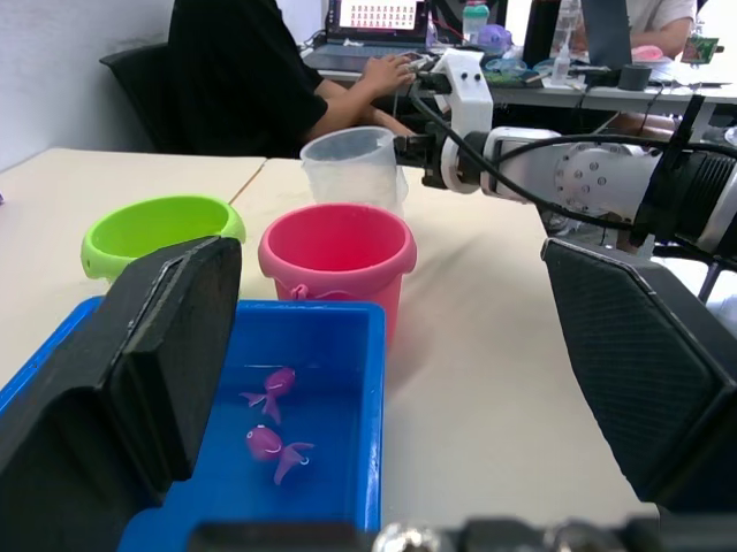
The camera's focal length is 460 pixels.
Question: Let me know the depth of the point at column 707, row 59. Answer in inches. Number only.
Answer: 44.2

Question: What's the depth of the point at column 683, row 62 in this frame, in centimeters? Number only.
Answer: 117.8

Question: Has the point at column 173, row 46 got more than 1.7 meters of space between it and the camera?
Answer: no

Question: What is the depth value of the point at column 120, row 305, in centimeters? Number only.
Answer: 6.4

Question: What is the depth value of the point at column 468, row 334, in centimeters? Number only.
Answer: 37.6

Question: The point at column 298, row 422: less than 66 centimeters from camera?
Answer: yes

